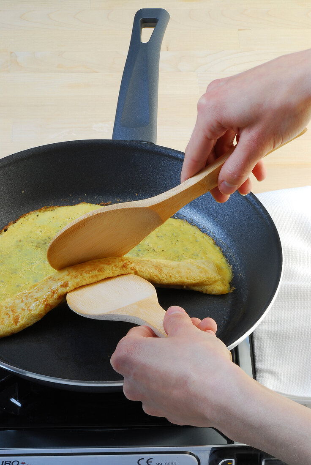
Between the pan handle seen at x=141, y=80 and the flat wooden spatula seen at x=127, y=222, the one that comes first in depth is the flat wooden spatula.
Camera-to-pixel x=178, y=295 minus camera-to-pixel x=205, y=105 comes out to 0.118 m.
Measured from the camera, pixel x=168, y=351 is 0.400 m away.
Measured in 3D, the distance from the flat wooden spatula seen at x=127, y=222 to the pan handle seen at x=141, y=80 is 0.210 m.
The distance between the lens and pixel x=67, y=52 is 0.890 m.
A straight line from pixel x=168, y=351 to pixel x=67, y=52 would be 0.611 m long.
